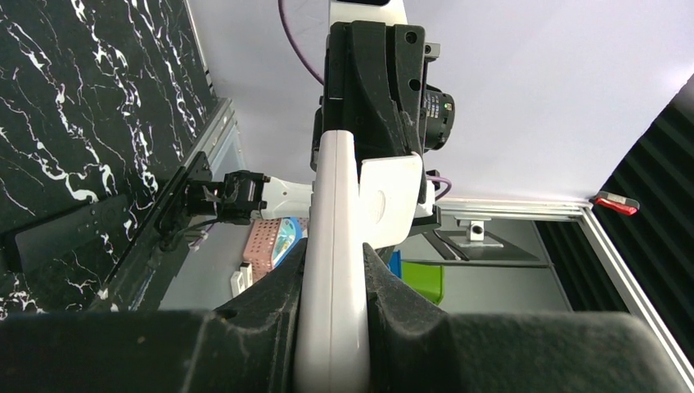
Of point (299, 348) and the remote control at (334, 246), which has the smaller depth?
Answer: point (299, 348)
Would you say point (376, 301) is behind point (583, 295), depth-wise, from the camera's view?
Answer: nope
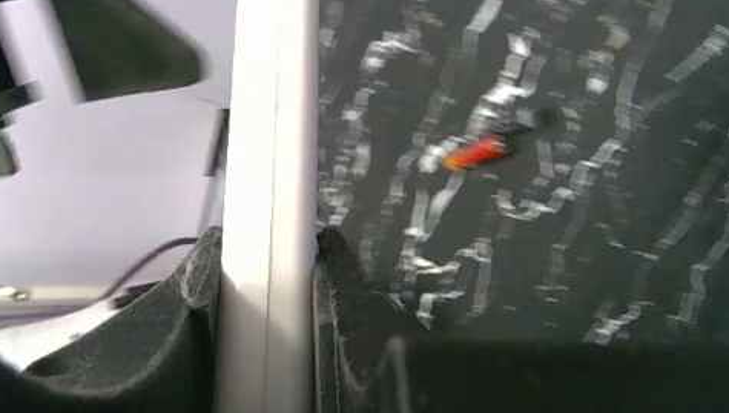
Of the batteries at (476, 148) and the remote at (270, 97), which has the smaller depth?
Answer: the remote
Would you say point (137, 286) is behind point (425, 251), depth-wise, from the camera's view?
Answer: yep
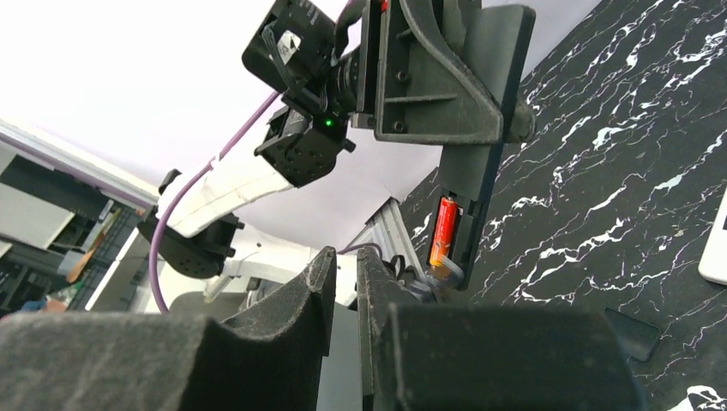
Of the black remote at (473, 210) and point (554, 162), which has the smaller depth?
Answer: the black remote at (473, 210)
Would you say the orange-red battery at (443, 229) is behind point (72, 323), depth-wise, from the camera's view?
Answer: yep
